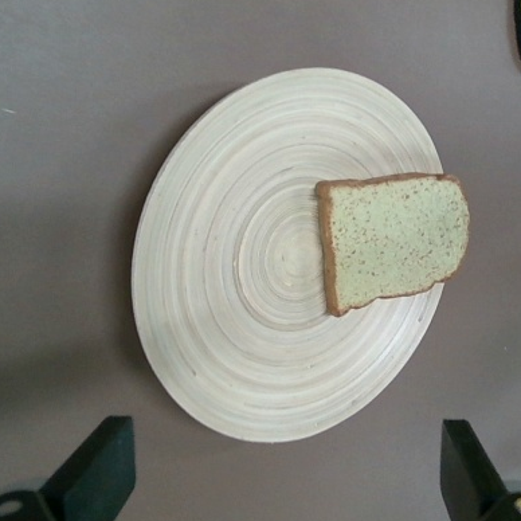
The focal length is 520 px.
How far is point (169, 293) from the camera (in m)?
0.350
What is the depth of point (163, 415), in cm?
39.1
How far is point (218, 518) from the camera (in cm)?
43.6
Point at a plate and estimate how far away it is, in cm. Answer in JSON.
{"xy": [226, 269], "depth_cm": 38.7}
